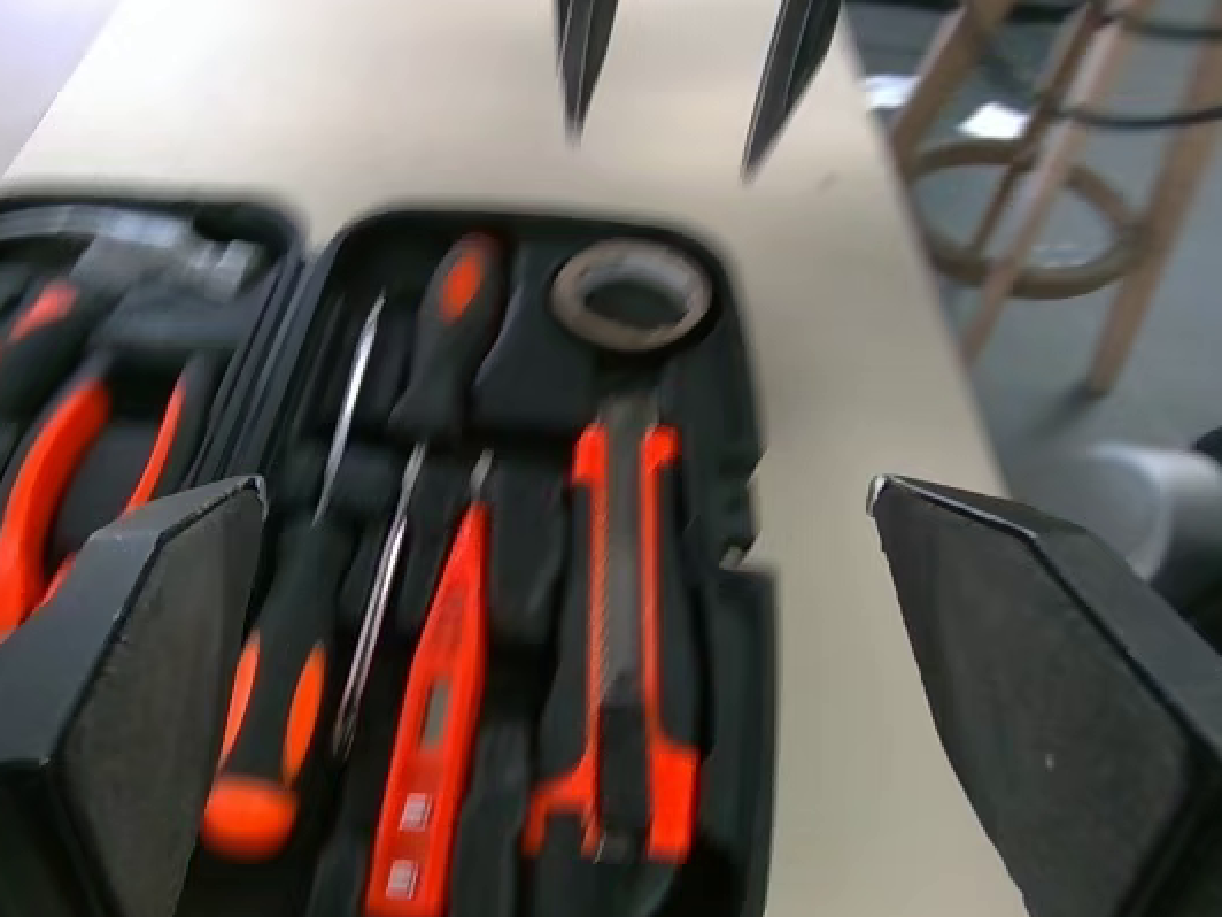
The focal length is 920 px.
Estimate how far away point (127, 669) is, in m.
0.067
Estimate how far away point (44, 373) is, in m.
0.278
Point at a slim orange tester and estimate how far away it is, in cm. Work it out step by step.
Pixel: (432, 713)
Edge pixels: (407, 688), (480, 701)
Size in pixels = √((480 − 407)² + (701 − 688)²) = 74 px
Actual size ≈ 1.7 cm
Depth = focal length × actual size ÷ size in pixels = 920 × 1.7 ÷ 74 = 21.1 cm
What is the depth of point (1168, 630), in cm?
6.6
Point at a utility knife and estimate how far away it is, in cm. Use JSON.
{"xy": [619, 644], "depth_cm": 21.6}
